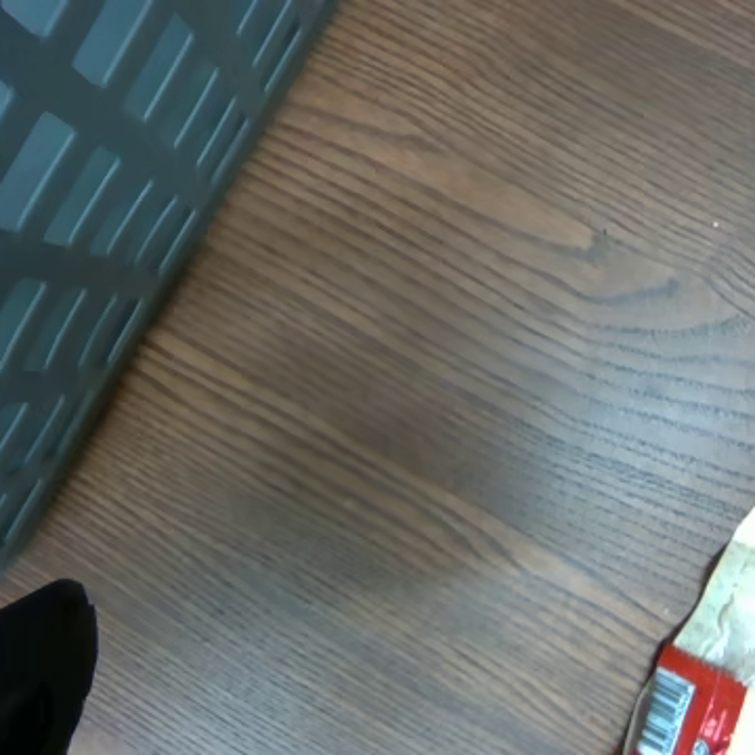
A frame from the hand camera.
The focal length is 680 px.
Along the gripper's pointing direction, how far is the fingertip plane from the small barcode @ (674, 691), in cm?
11.4 cm
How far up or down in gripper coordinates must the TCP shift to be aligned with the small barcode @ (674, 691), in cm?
down by 15.4 cm
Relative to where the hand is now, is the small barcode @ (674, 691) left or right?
right
